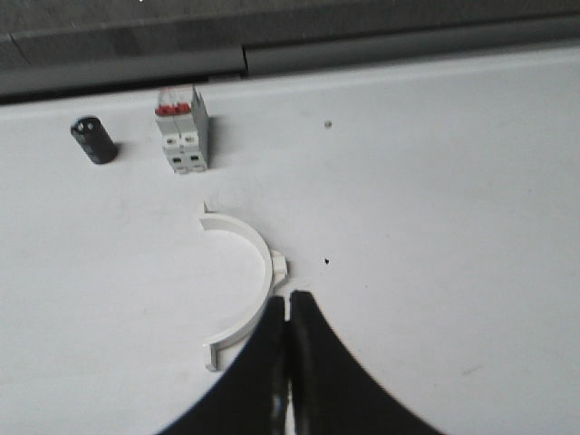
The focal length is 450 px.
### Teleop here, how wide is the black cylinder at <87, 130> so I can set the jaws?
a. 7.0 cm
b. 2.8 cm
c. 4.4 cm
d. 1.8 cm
b

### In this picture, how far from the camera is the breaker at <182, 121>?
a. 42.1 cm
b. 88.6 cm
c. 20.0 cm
a

